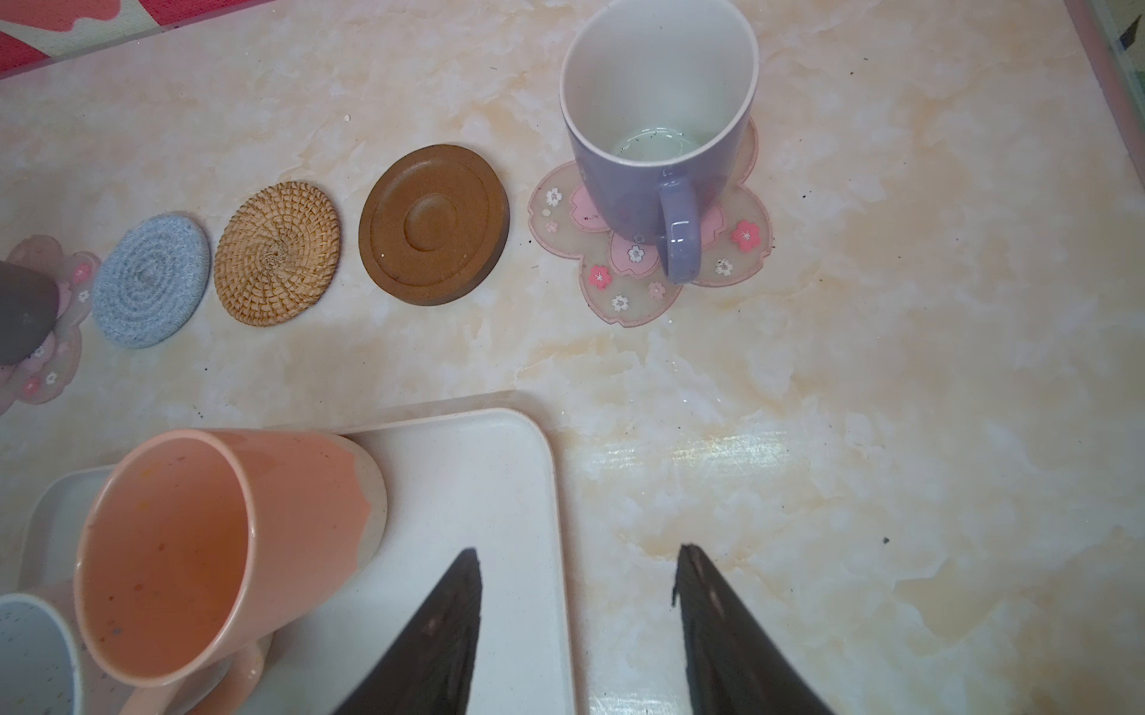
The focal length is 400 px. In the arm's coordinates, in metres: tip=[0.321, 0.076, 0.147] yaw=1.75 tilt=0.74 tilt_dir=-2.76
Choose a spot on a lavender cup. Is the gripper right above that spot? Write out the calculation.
Lavender cup: pixel (657, 123)
Going straight down, the gripper lands at: (620, 511)
Error right in the picture ≈ 0.029 m
Error up in the picture ≈ 0.213 m
Picture right, in the arm's axes = (cos(yaw), sin(yaw)) = (cos(1.75), sin(1.75)) = (-0.178, 0.984)
Picture up, in the arm's axes = (-sin(yaw), cos(yaw)) = (-0.984, -0.178)
Move = error right · picture right + error up · picture up = 0.029 · (-0.178, 0.984) + 0.213 · (-0.984, -0.178) = (-0.215, -0.009) m
Goal = tip + move = (0.321, 0.076) + (-0.215, -0.009) = (0.106, 0.067) m
Distance to move = √((-0.215)² + (-0.009)²) = 0.215 m
Lined up (within 0.02 m)? 0.215 ≥ 0.02, so no
